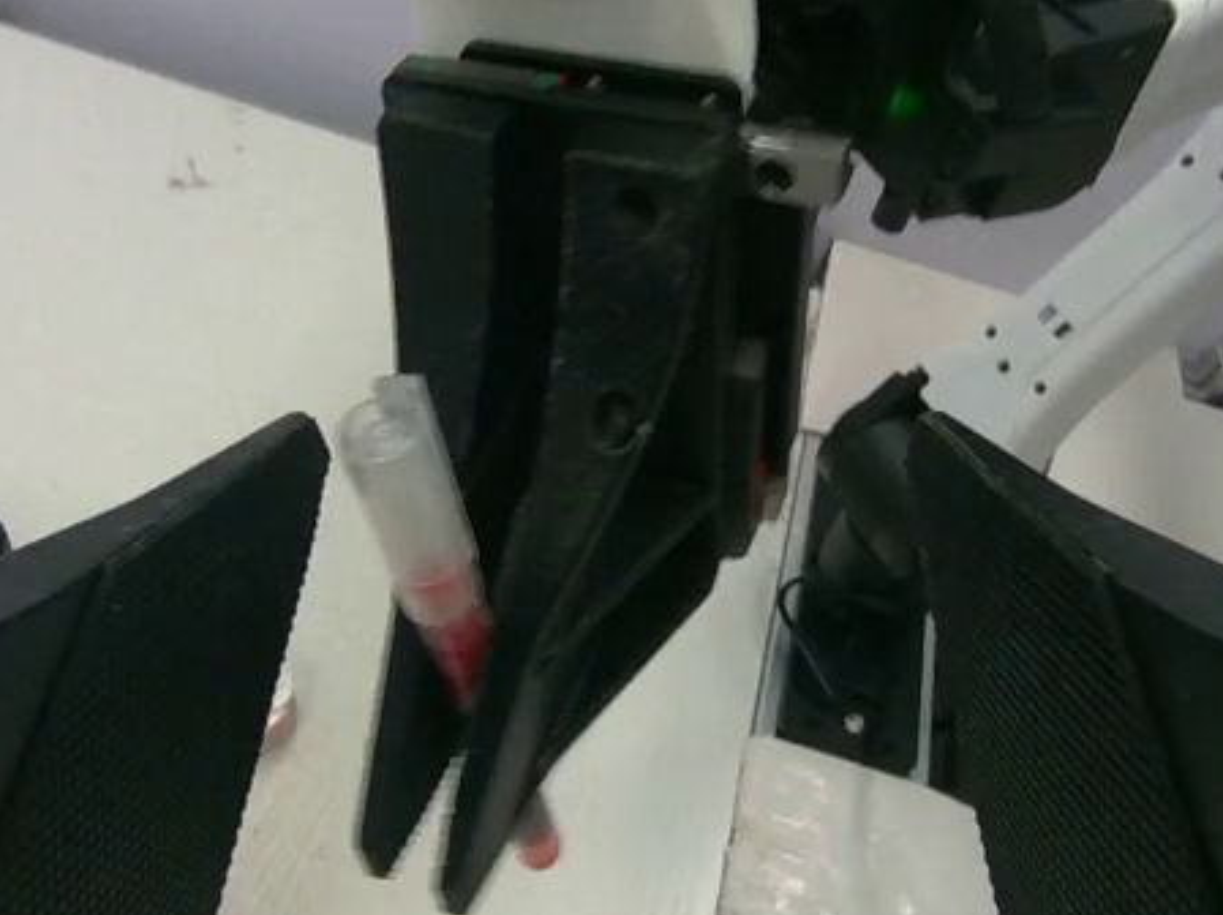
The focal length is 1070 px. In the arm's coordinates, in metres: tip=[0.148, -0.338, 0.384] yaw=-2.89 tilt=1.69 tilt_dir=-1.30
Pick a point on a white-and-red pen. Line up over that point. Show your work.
White-and-red pen: at (388, 439)
Going straight down, the gripper lands at: (579, 577)
Gap right in the image ≈ -0.028 m
Gap up in the image ≈ -0.008 m, ignoring height (the point only appears above the landing spot because of the viewpoint)
Image right, in the arm's axes = (cos(yaw), sin(yaw)) = (cos(-2.89), sin(-2.89)) = (-0.969, -0.249)
Image up, in the arm's axes = (-sin(yaw), cos(yaw)) = (0.249, -0.969)
Move = gap right × image right + gap up × image up = -0.028 × (-0.969, -0.249) + (-0.008) × (0.249, -0.969) = (0.025, 0.015) m
Target = tip + move = (0.148, -0.338) + (0.025, 0.015) = (0.173, -0.323) m
Length of the move = √(0.025² + 0.015²) = 0.029 m
Lined up already (within 0.02 m)? 0.029 ≥ 0.02, so no
